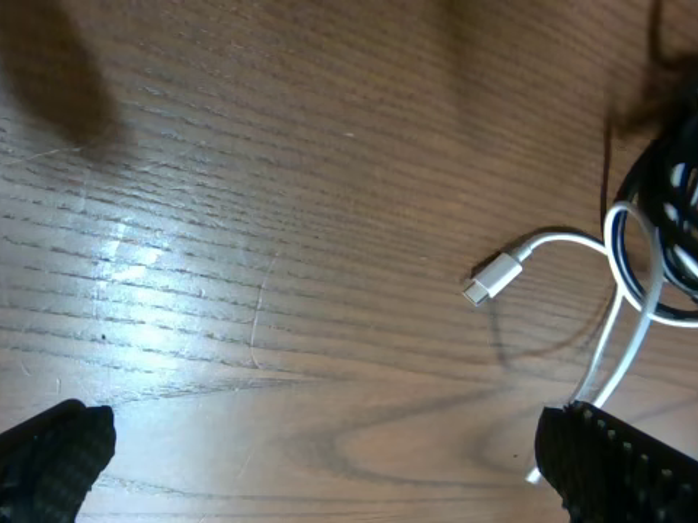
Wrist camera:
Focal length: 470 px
**Question:** depth from camera for the surface at [282, 214]
**Answer:** 14.9 cm

**Question:** What's the camera depth reading for the surface at [585, 430]?
**Answer:** 8.8 cm

**Question:** What depth would a depth sensor at the camera report for the surface at [341, 64]?
**Answer:** 13.2 cm

**Question:** At what distance from the camera does the surface at [403, 414] appear?
**Answer:** 22.4 cm

**Question:** Hey, which is nearer the camera, the surface at [618, 281] or the surface at [359, 169]?
**Answer:** the surface at [359, 169]

